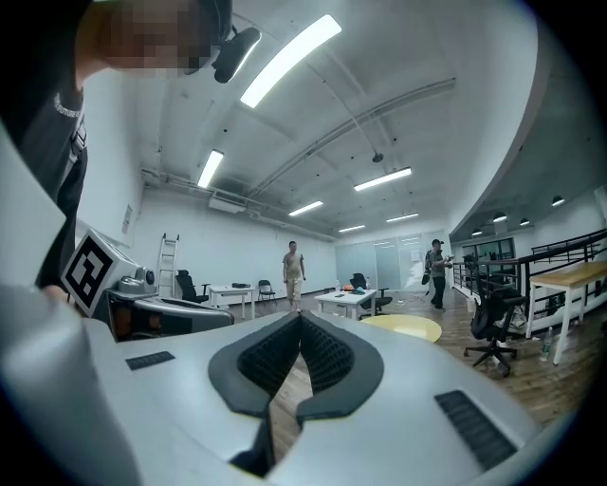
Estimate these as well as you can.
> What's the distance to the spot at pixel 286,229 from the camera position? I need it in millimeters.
It's 5870 mm away.
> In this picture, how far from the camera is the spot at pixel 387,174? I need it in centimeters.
Roughly 242.4 cm.
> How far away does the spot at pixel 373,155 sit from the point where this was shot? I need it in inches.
Roughly 114.5 in from the viewpoint.
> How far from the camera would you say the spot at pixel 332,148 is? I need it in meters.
It's 2.824 m away.
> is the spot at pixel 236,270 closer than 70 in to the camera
no
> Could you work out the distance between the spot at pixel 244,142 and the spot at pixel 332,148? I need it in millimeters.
Estimated: 1858 mm.
